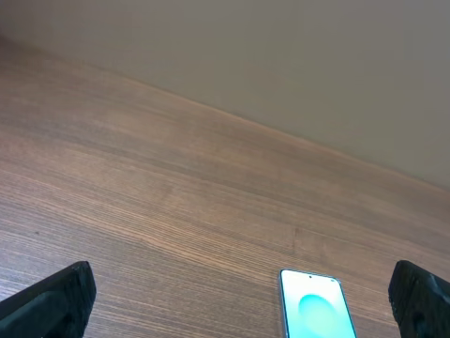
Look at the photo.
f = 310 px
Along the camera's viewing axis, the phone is 28.2 centimetres out.
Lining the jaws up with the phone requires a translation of 6.8 centimetres right and 17.6 centimetres down.
